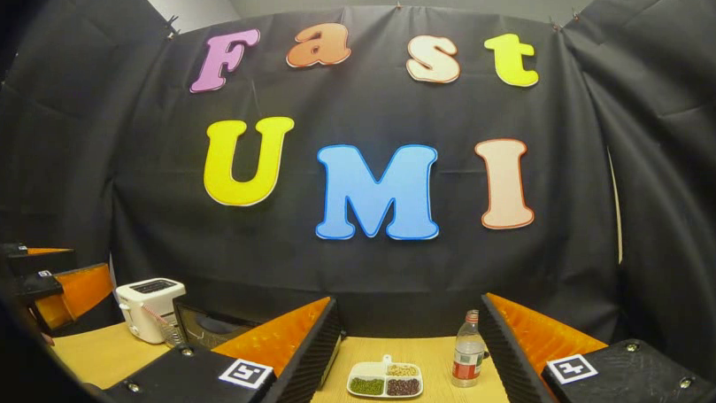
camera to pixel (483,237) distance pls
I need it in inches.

28.6 in from the camera.

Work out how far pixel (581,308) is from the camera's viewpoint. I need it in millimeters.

Depth: 622 mm.

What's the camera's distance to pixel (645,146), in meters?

It's about 0.488 m away.

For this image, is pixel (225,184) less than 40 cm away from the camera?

No.

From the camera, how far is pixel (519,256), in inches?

It's about 27.7 in away.

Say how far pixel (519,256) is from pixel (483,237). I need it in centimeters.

It comes to 13.0 cm.

